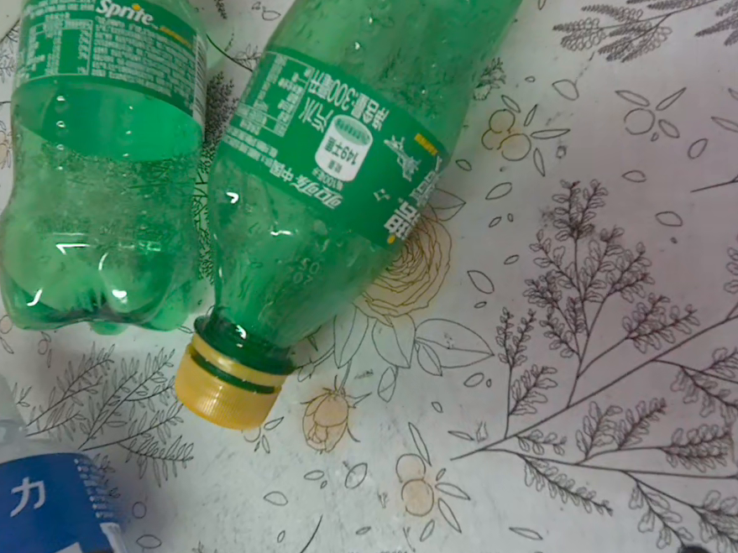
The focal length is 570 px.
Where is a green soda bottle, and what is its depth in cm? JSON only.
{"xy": [347, 122], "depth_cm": 13.8}
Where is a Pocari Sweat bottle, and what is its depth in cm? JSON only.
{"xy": [5, 511], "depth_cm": 16.8}
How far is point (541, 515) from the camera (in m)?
0.161
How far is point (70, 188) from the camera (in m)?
0.181
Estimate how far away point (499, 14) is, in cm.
15.2
